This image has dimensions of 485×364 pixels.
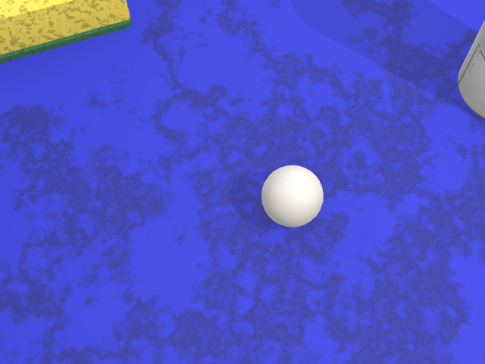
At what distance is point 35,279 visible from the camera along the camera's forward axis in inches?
12.64

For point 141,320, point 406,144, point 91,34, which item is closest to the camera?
point 141,320

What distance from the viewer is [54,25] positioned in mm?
369

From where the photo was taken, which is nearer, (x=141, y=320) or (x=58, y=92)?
(x=141, y=320)

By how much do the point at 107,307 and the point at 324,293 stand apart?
109mm

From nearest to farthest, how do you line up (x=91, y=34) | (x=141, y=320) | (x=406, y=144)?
(x=141, y=320) < (x=406, y=144) < (x=91, y=34)

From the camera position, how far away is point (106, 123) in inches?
14.25

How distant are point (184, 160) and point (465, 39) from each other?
19.0cm

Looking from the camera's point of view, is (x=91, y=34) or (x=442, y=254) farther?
(x=91, y=34)

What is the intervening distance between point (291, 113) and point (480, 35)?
4.31 inches

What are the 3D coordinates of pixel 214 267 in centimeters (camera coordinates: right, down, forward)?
(-1.5, 4.4, 32.3)

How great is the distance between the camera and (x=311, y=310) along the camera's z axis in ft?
1.03

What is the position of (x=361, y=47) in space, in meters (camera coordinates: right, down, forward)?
(0.073, -0.082, 0.385)

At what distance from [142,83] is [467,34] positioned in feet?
0.66

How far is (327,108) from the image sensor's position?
14.39 inches

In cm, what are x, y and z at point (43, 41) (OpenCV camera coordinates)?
(-11.9, -8.4, 37.7)

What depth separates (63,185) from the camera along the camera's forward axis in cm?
34.5

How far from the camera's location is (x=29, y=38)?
371 millimetres

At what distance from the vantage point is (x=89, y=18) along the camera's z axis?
37.3 cm

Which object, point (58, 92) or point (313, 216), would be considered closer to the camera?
point (313, 216)

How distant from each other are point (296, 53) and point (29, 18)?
157 mm

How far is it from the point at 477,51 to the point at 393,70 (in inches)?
2.14

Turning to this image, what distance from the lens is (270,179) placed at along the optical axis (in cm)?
31.6
